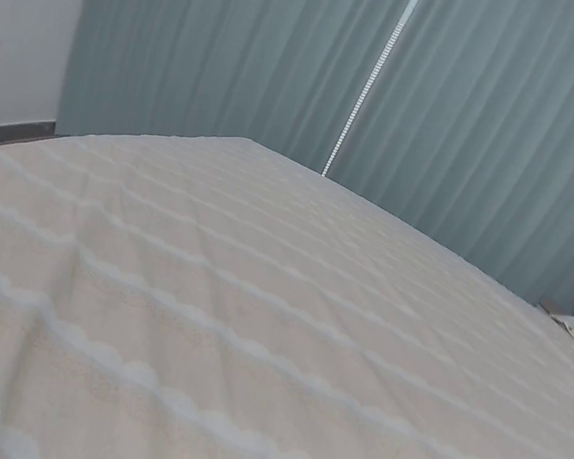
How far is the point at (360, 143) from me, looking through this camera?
1.49 m

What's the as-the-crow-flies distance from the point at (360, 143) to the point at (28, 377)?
1.51 m

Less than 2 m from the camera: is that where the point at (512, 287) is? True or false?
True

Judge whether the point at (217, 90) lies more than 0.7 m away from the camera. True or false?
True

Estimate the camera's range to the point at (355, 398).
0.23 m

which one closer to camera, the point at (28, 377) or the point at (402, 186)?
The point at (28, 377)

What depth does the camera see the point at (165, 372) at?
0.18 m

